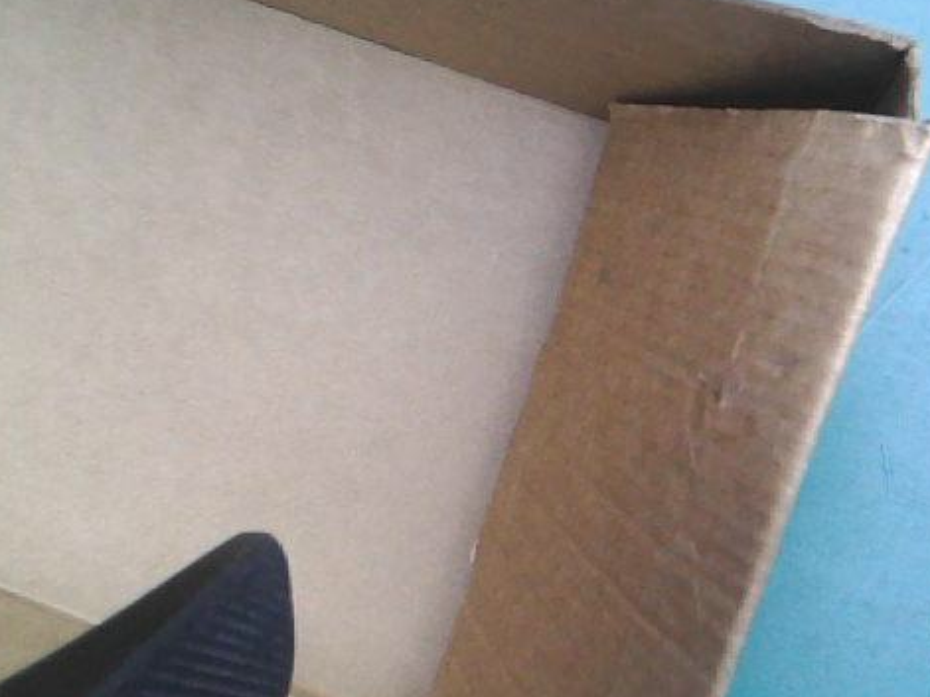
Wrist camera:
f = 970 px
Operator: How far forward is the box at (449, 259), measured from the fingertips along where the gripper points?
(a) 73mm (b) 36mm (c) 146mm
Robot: c
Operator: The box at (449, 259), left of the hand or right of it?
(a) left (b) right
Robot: a
